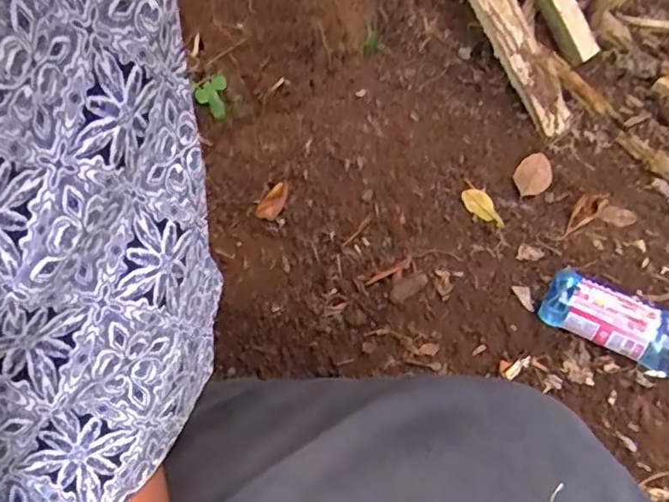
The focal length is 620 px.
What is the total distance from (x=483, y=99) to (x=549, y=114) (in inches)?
4.66

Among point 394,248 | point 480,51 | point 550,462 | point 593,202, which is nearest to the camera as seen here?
point 550,462

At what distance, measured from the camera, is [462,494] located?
0.281 metres

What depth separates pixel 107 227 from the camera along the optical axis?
193 mm

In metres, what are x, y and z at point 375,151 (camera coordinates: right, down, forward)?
(0.060, -0.143, 0.890)

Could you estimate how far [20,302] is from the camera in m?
0.174

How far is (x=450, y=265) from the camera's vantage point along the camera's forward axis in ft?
2.516

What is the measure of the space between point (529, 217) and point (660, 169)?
34.5cm

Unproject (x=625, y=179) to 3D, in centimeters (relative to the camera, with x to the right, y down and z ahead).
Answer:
(48.5, -11.9, 100.4)

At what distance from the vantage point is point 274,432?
0.307 m

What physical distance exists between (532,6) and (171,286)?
1347 millimetres

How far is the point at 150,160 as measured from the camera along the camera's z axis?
0.659 ft

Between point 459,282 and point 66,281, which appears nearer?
point 66,281

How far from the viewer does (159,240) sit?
20.6 centimetres

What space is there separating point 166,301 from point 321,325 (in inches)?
18.56

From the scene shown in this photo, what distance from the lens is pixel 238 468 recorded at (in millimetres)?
296

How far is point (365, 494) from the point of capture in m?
0.283

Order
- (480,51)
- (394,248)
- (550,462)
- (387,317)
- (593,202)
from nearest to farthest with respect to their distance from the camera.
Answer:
1. (550,462)
2. (387,317)
3. (394,248)
4. (593,202)
5. (480,51)

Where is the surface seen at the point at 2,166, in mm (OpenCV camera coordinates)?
(-85, -22, 166)

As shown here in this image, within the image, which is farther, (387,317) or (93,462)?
(387,317)

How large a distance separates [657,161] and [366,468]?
38.27 inches

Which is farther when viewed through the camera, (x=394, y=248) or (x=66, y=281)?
(x=394, y=248)

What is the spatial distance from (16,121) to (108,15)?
0.042 m
